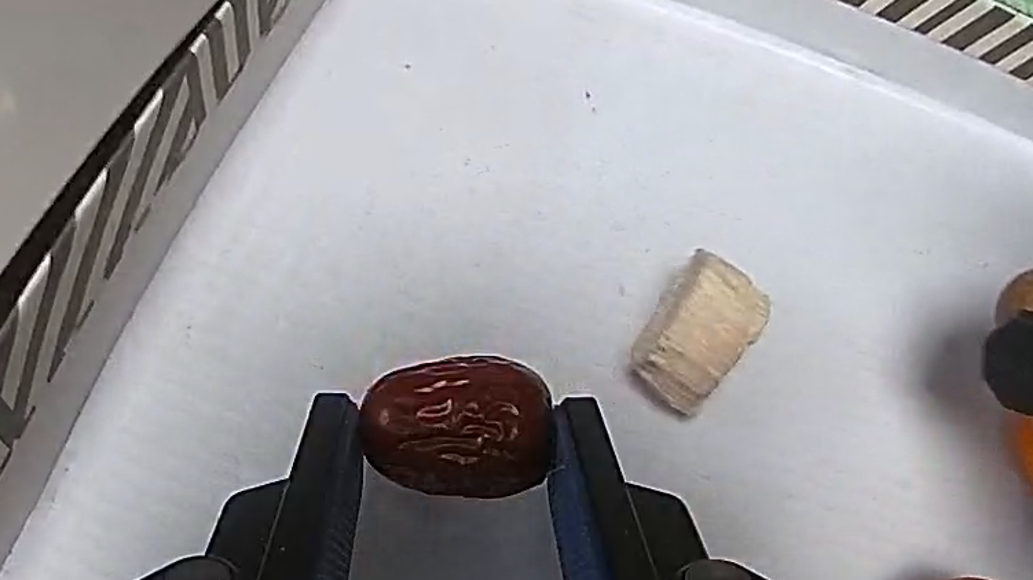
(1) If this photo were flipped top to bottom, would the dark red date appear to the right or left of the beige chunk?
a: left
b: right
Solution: a
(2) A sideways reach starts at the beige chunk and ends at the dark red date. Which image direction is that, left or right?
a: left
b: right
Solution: a
